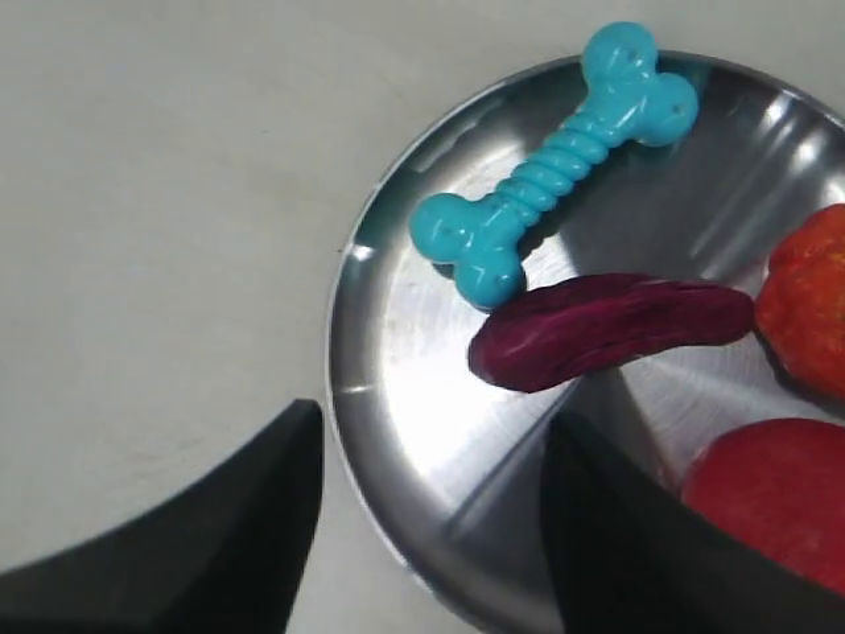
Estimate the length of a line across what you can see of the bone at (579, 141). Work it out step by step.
Actual size ≈ 12.2 cm
Opposite edges: (449, 267), (657, 68)
Size in pixels = √((657 − 449)² + (267 − 68)²) = 288 px
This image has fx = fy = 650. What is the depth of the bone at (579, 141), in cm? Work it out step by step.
Depth = focal length × actual size / size in pixels = 650 × 12.2 / 288 = 27.5 cm
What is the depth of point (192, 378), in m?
0.341
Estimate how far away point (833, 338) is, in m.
0.228
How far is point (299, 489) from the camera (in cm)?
10.0
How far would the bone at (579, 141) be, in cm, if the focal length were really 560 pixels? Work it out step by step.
Depth = focal length × actual size / size in pixels = 560 × 12.2 / 288 = 23.7 cm
